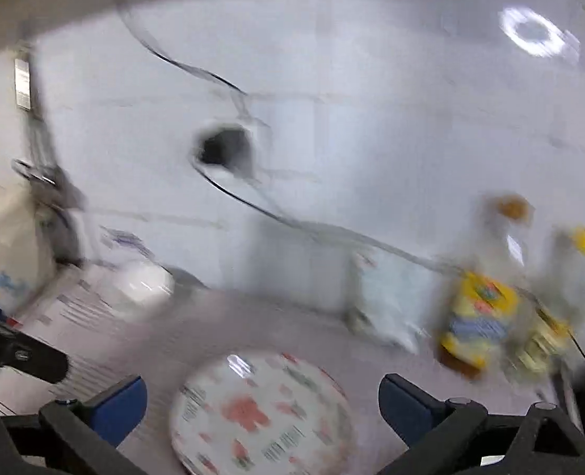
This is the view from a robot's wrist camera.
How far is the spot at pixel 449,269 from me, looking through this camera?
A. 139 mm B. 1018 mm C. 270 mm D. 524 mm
D. 524 mm
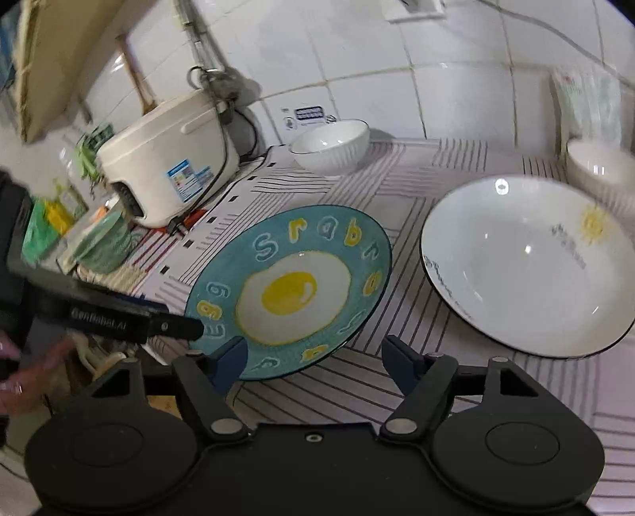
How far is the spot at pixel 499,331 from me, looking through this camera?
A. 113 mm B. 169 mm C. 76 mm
B. 169 mm
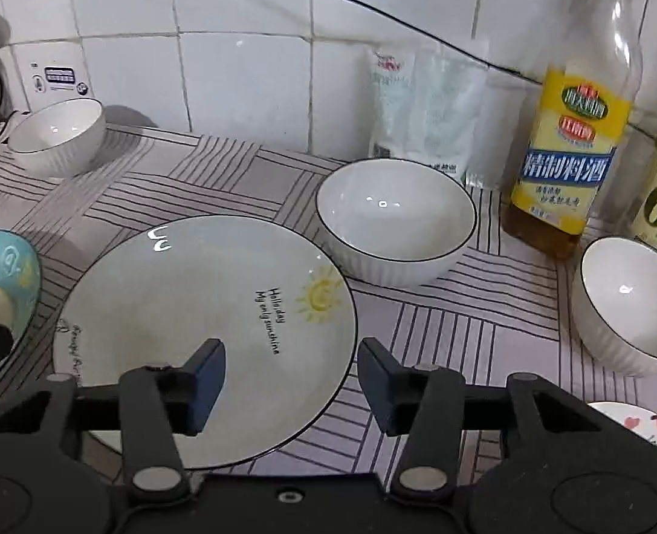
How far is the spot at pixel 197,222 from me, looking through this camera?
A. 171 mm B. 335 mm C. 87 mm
B. 335 mm
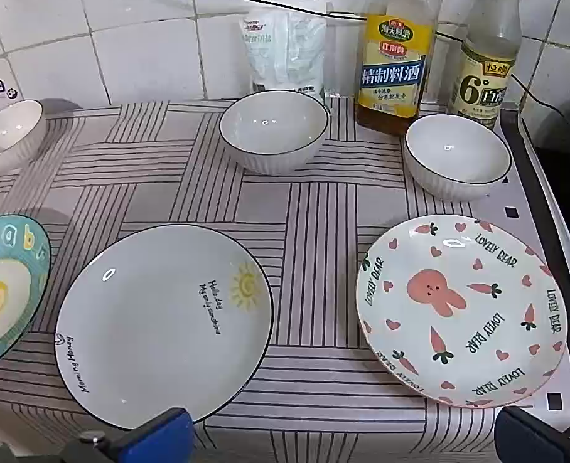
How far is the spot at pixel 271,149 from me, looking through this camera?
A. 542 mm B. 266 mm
A. 542 mm
